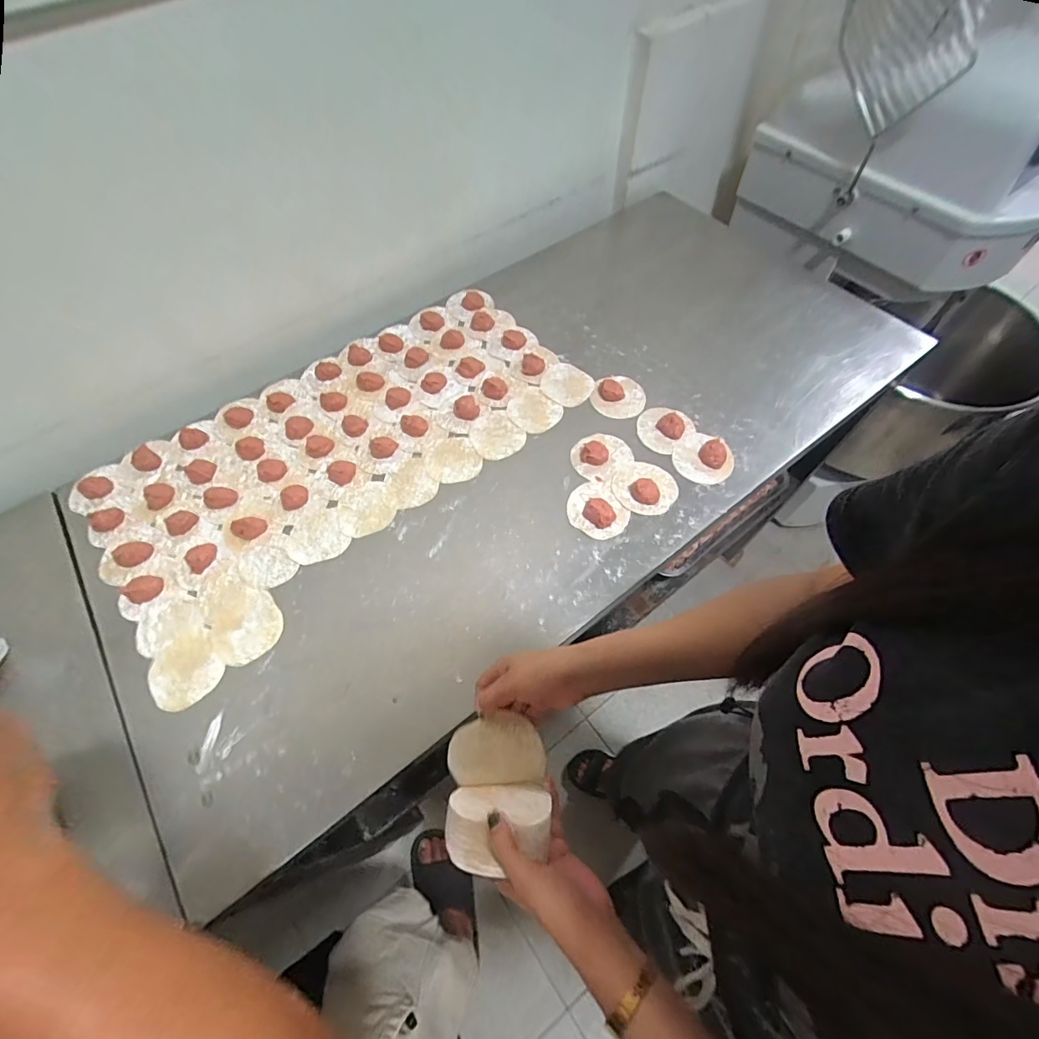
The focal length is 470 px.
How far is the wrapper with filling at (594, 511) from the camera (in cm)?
60.3
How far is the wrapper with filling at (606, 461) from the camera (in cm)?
64.4
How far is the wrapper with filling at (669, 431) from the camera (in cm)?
66.5
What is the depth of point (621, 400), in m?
0.693
